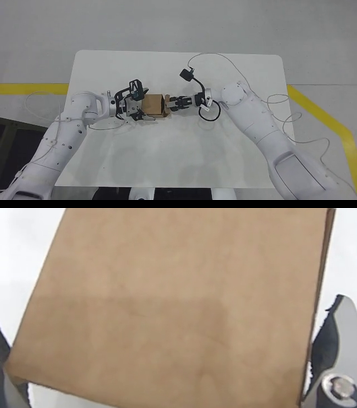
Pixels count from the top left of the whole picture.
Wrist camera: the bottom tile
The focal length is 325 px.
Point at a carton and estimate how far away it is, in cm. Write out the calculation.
Location: (177, 300)
Opposite edges: (55, 233), (316, 307)
Size in pixels = sqrt((316 - 55)**2 + (307 - 233)**2) = 271 px
Actual size ~ 8.0 cm
Depth = focal length * actual size / size in pixels = 325 * 8.0 / 271 = 9.6 cm
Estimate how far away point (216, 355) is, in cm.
8.7
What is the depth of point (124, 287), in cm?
9.0
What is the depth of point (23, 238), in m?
0.176
